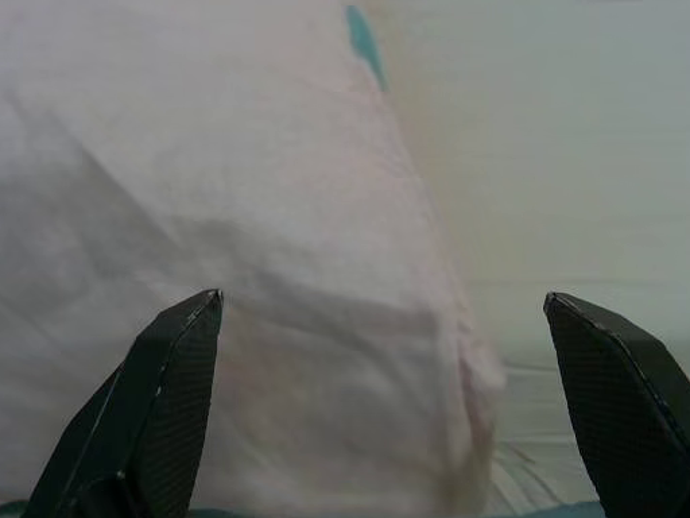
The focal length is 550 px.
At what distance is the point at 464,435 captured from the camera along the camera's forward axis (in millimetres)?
122

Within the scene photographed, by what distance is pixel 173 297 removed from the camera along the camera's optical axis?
0.384 feet

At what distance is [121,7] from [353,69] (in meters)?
0.068

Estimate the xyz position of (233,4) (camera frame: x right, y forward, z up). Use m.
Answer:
(-0.033, 0.153, 0.077)

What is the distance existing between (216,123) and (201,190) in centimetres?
2.0

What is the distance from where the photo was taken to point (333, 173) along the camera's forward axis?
126 mm

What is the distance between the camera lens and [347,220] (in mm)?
119

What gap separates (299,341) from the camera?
0.392 feet

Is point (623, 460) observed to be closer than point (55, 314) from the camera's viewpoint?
Yes

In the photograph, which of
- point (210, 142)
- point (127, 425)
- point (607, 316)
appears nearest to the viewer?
point (127, 425)

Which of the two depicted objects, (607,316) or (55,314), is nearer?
(607,316)

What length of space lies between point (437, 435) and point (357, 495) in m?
0.027

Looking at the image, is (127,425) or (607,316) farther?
(607,316)

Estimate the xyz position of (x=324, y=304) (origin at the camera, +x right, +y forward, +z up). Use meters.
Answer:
(-0.004, 0.113, -0.009)

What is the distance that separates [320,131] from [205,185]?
3.4cm

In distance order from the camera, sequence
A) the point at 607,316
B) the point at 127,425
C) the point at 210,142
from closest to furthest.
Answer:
the point at 127,425
the point at 607,316
the point at 210,142

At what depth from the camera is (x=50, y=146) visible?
0.371ft

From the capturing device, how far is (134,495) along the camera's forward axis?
0.228 ft

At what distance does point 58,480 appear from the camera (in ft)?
0.219

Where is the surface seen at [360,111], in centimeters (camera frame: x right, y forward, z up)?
(0.5, 14.5, 4.2)

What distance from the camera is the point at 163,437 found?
0.078 m

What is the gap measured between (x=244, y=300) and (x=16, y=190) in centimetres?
5.7
